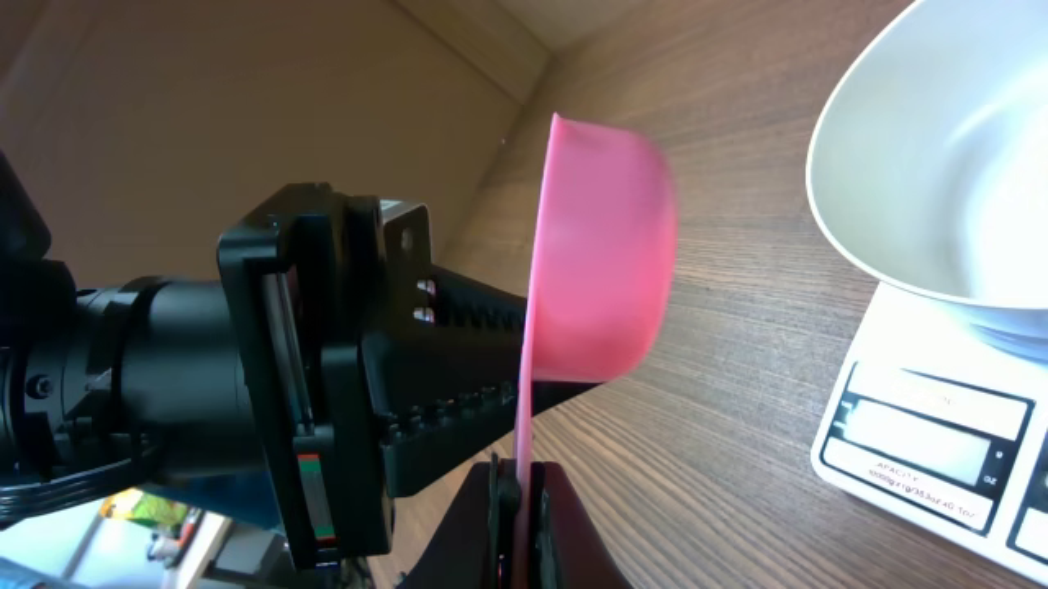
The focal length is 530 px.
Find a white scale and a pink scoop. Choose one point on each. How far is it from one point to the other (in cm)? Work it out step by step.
White scale: at (929, 440), depth ≈ 22.4 cm
Pink scoop: at (606, 231), depth ≈ 10.8 cm
Gap across the image ≈ 17.4 cm
Depth gap = 22.4 - 10.8 = 11.6 cm
Straight-line distance = sqrt(gap across the image^2 + depth gap^2) = sqrt(17.4^2 + 11.6^2) = 20.9 cm
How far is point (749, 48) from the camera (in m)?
0.484
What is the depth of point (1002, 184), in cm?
22.9
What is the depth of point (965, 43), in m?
0.227
